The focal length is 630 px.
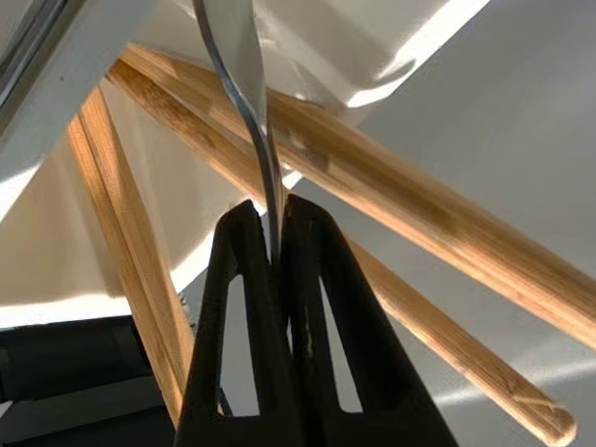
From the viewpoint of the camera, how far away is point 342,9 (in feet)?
0.46

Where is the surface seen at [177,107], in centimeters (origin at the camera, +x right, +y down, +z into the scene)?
(-3.2, -3.0, 16.3)

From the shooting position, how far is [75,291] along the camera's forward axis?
159mm

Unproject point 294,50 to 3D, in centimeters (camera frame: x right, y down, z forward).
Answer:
(-0.2, -3.9, 14.7)

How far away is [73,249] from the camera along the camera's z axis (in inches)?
6.35

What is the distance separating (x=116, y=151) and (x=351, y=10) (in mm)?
70

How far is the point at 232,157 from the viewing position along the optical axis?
15.6cm

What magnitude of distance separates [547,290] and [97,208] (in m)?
0.11

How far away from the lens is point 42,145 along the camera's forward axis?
0.11 metres

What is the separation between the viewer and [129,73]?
16.9 centimetres

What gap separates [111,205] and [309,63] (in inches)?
2.42

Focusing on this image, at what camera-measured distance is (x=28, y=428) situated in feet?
1.40

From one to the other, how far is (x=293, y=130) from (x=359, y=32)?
2.5 centimetres

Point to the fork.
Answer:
[235, 38]

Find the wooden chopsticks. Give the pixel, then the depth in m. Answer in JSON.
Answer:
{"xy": [378, 175], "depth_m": 0.133}

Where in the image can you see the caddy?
[10,212]

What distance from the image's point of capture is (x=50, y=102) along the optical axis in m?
0.10
